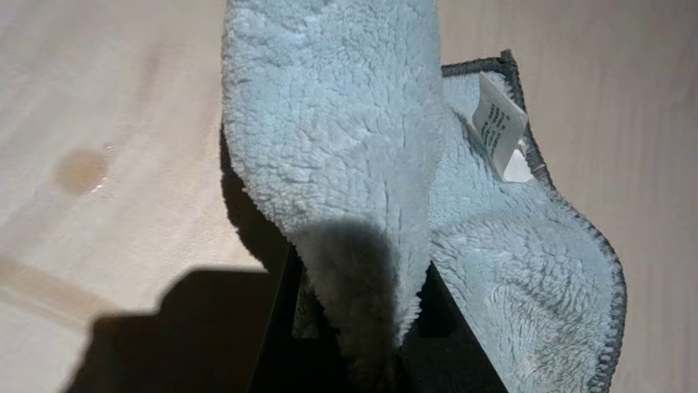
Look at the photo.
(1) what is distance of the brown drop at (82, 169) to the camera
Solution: roughly 12.3 cm
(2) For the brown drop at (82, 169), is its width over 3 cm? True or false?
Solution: false
